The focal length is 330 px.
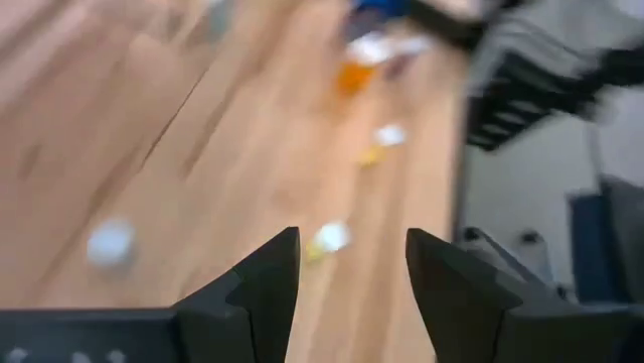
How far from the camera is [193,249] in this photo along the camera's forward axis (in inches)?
12.13

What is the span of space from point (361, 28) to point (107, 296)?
17.65 inches

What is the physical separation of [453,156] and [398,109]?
105 millimetres

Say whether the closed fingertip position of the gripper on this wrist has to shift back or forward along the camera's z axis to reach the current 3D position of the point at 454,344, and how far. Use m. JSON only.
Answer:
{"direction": "back", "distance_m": 0.035}

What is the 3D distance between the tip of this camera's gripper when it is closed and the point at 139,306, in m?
0.252

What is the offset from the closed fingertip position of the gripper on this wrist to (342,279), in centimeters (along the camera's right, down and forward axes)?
(0.9, 8.3, 23.8)

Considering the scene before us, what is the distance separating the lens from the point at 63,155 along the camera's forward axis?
299 millimetres

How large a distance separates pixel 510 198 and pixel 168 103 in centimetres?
170.0

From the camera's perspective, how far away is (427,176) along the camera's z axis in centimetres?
44.3

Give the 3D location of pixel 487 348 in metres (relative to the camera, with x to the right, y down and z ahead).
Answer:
(0.031, 0.032, 0.062)

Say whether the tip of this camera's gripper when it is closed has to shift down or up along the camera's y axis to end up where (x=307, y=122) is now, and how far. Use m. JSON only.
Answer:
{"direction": "up", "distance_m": 0.096}

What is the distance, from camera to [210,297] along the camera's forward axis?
0.201 ft

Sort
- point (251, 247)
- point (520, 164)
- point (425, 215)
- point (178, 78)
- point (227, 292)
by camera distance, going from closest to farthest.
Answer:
point (227, 292) < point (251, 247) < point (178, 78) < point (425, 215) < point (520, 164)

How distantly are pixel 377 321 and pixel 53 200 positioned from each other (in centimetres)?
32.8

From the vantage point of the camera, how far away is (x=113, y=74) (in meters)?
0.345

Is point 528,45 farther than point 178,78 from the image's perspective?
Yes

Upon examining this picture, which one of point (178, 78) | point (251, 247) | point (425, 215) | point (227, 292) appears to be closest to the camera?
point (227, 292)

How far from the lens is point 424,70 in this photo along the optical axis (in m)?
0.528

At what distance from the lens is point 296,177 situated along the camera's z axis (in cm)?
37.4

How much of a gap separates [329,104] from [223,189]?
0.599 ft

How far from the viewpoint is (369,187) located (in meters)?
0.404

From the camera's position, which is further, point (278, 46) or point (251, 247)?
point (278, 46)

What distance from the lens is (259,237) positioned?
33.3 centimetres

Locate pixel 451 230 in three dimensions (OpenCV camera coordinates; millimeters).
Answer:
(164, 60, 422)

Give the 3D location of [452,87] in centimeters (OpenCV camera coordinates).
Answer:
(21.1, -16.0, 53.7)

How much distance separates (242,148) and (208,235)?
0.339ft

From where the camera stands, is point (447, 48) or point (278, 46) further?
point (447, 48)
